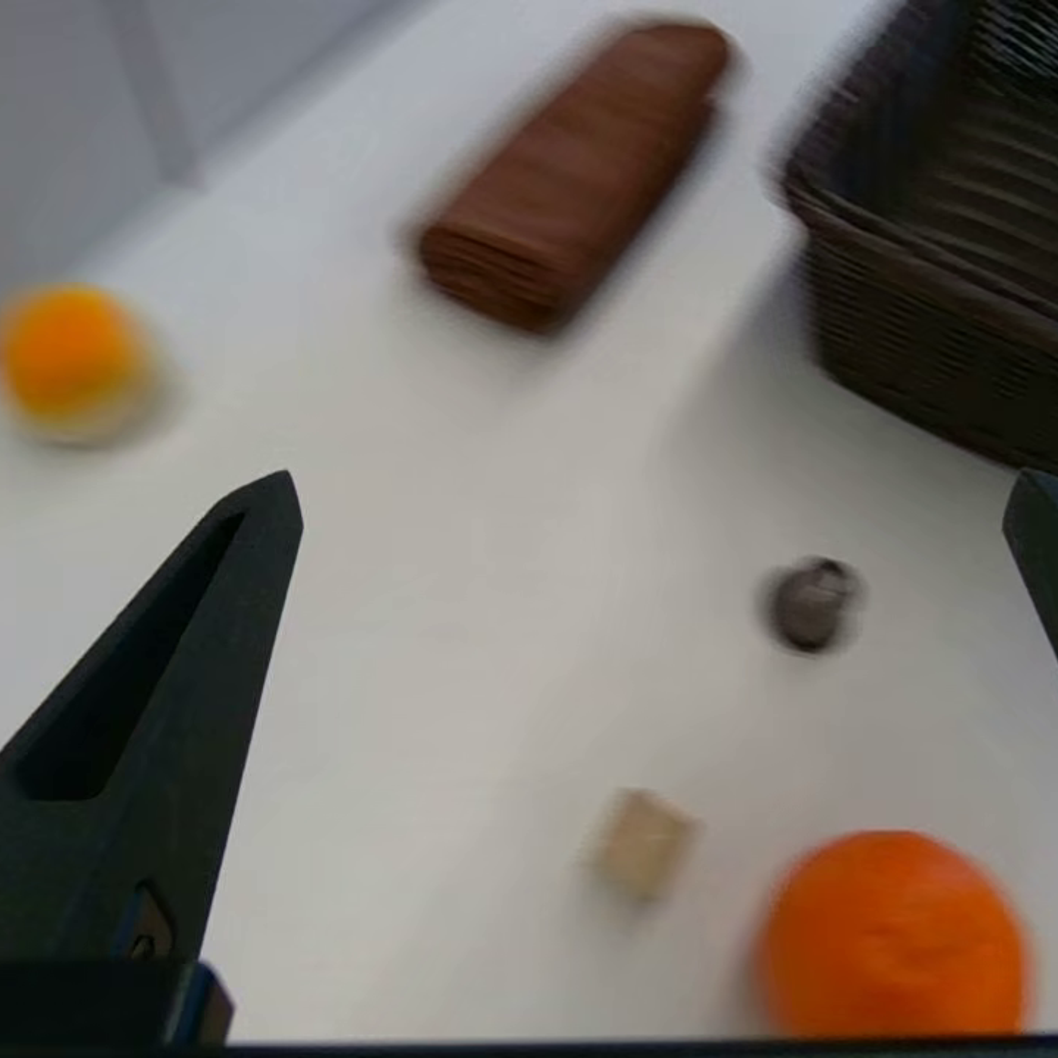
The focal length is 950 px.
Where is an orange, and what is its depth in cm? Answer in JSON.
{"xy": [891, 945], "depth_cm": 25.5}
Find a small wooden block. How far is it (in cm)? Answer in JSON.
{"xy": [648, 828], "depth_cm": 30.2}
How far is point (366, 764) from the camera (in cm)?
32.8
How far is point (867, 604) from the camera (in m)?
0.375
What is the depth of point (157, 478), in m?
0.370
